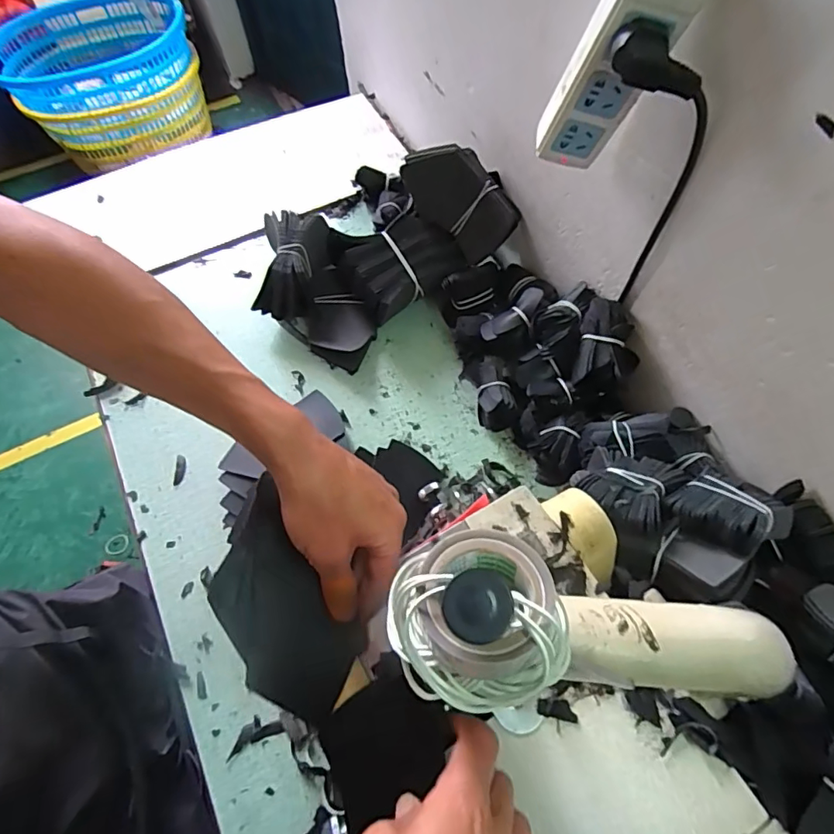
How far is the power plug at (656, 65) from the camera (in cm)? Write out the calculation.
Opposite edges: (612, 69), (692, 69)
Real span ≈ 5.3 cm
Apparent span = 692 - 612 = 80 px
Focal length ≈ 500 px
Distance = focal length × real span / apparent span = 500 × 5.3 / 80 = 33.1 cm
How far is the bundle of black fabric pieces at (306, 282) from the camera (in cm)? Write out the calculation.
Opposite edges: (320, 214), (320, 358)
Real span ≈ 18.2 cm
Apparent span = 358 - 214 = 144 px
Distance = focal length × real span / apparent span = 500 × 18.2 / 144 = 63.2 cm
